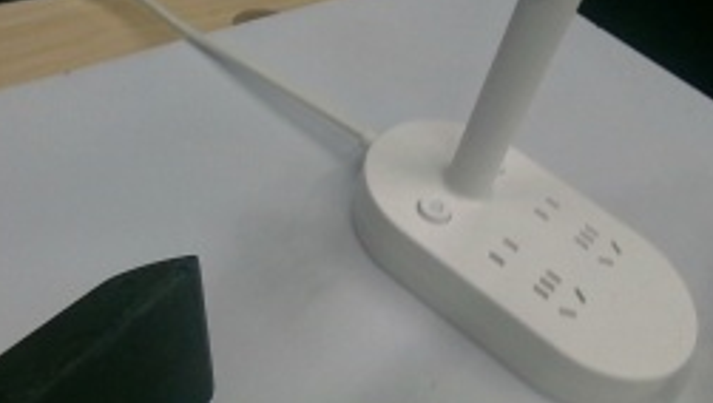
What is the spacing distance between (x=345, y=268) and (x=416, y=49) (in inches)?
8.12

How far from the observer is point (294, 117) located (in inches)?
13.97

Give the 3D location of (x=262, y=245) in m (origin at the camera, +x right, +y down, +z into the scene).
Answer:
(-0.041, 0.020, 0.288)

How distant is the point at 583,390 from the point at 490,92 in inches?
5.16

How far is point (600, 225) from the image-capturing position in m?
0.296

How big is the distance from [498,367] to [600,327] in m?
0.048

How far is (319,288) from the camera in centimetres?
27.6

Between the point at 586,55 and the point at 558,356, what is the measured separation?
0.322 m

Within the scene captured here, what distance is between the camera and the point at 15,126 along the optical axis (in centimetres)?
31.3

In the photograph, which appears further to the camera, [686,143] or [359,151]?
[686,143]

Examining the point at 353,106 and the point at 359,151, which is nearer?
the point at 359,151

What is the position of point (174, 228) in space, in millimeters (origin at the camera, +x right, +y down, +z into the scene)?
(-78, 12, 286)

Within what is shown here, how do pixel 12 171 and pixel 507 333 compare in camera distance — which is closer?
pixel 507 333

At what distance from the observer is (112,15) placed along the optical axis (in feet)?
1.397

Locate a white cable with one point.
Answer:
(203, 46)

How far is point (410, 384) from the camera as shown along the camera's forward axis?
0.820 ft

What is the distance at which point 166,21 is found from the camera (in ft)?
1.309

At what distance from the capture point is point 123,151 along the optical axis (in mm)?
314
